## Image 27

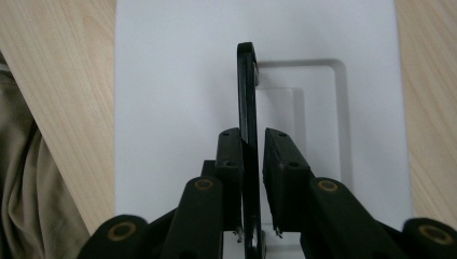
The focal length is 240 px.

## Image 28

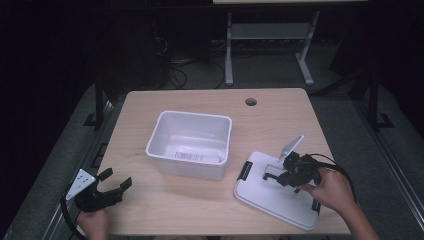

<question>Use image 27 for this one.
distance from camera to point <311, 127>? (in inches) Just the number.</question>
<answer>5.6</answer>
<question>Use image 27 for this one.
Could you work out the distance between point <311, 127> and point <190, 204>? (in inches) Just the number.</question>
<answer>4.0</answer>
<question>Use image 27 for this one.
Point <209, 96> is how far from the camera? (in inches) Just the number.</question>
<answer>5.7</answer>
